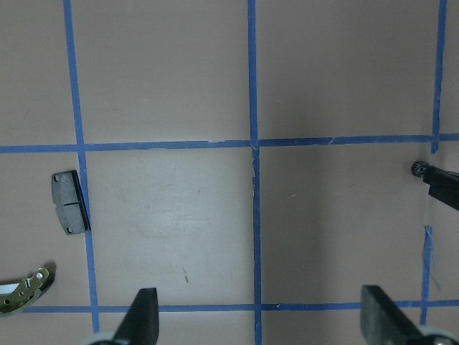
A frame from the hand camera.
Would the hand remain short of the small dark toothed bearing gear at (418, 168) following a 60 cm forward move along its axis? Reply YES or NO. NO
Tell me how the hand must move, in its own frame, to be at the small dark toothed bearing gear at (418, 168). Move the gripper 23.7 cm to the right, 3.2 cm up and 29.4 cm forward.
